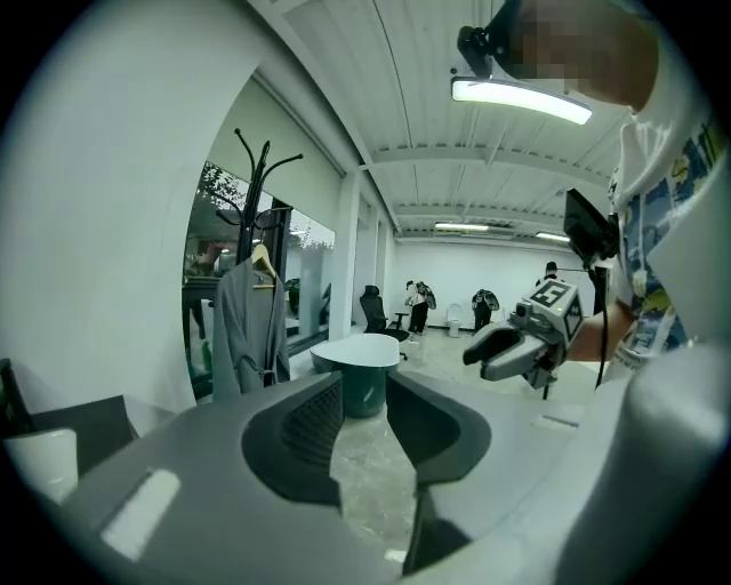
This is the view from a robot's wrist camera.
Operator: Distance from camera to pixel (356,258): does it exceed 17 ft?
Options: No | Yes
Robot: No
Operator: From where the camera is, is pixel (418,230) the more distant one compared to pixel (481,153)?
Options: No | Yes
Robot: Yes
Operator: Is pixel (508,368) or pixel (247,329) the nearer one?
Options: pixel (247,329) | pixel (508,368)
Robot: pixel (508,368)
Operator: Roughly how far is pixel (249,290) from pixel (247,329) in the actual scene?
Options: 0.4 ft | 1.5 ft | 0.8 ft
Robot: 0.4 ft
